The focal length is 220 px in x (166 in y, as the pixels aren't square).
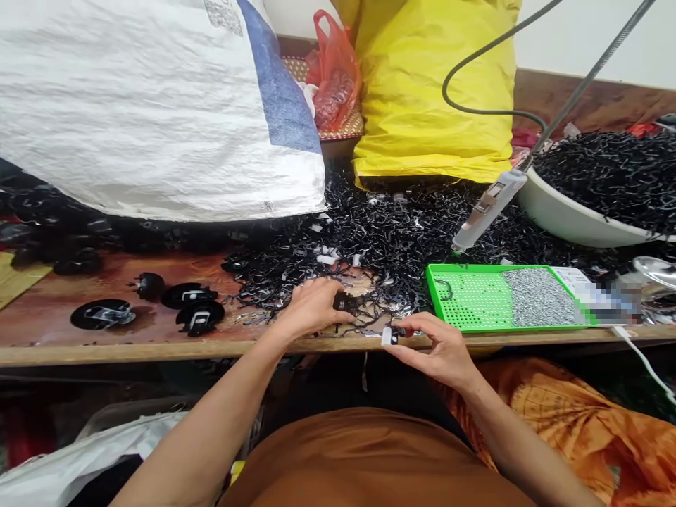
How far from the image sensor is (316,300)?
278mm

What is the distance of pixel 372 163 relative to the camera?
1.496 ft

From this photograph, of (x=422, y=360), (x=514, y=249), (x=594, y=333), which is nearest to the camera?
(x=422, y=360)

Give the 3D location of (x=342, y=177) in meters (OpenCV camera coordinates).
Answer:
(0.014, -0.239, 0.537)

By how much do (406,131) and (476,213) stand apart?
0.315m

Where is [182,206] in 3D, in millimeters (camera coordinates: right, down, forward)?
(-205, -84, 347)

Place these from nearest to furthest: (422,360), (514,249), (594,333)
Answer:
1. (422,360)
2. (594,333)
3. (514,249)

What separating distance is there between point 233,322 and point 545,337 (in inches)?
18.41

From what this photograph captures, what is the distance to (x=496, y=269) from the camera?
0.378 m

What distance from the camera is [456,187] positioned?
0.437 metres

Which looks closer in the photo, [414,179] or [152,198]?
[152,198]

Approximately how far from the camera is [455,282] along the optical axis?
36.7cm

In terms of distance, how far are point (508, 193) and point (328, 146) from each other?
50.3cm

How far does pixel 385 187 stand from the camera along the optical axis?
0.481m

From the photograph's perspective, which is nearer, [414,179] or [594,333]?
[594,333]

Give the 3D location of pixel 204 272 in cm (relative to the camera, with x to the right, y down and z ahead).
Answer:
(-21.6, 4.2, 42.2)

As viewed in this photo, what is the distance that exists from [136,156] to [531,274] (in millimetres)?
634

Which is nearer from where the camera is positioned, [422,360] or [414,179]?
[422,360]

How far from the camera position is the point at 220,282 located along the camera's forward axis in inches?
15.91

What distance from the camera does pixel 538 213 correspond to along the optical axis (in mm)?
436

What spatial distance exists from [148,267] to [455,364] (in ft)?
1.650

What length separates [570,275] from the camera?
1.137 ft

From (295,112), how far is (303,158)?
0.094 m
